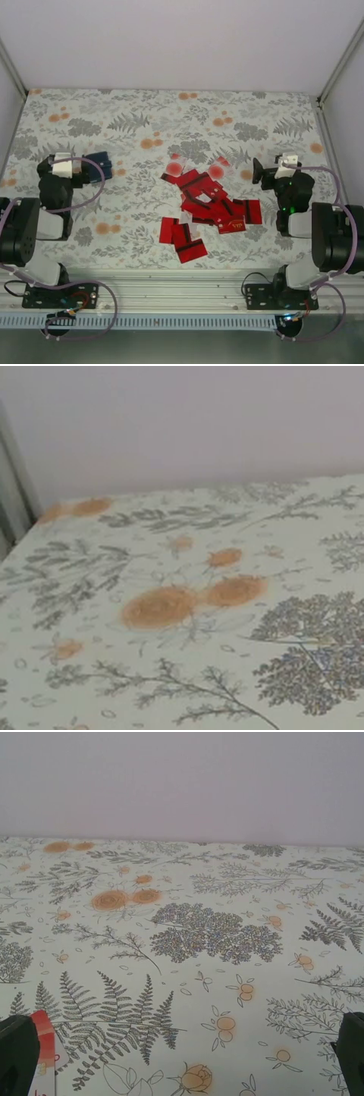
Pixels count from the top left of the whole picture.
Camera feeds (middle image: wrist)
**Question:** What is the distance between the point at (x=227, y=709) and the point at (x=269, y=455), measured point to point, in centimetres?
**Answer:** 24.2 cm

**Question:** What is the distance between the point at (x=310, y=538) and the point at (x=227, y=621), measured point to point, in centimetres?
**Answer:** 8.8 cm

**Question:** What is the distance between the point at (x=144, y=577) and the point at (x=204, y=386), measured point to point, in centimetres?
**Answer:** 14.4 cm

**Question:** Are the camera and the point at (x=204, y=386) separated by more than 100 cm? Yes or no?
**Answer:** No

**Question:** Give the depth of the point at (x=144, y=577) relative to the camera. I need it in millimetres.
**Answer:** 417 mm

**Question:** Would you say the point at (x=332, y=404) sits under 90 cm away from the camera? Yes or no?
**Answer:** Yes

